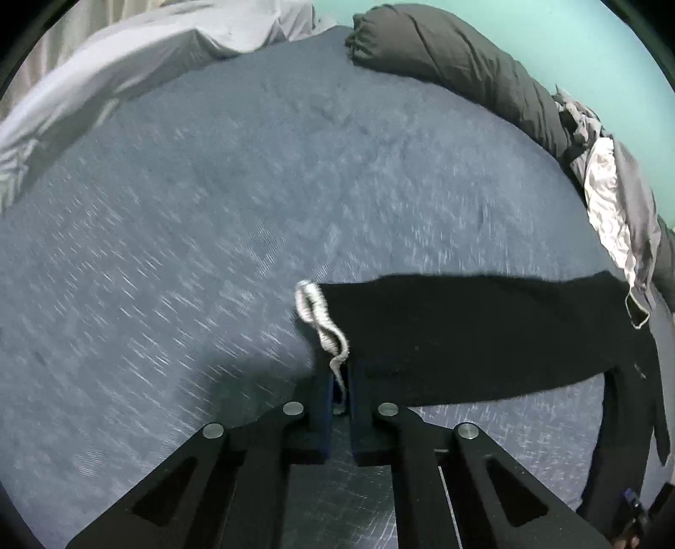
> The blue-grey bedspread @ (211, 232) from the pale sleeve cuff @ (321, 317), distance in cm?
It comes to 9.9 centimeters.
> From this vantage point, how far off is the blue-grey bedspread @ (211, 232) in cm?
Maybe 16.7 centimeters.
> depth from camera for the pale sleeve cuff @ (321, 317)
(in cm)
About 15.1 centimeters.
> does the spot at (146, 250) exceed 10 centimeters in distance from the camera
yes
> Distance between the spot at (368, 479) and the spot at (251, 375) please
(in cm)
Straight line: 9.2 centimeters.
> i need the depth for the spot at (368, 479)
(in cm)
The spot at (368, 479) sits about 11.9 centimeters away.
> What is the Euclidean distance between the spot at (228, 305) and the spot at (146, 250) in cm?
Somewhere around 8.1 centimeters.
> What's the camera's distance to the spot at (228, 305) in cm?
Its depth is about 14.8 centimeters.
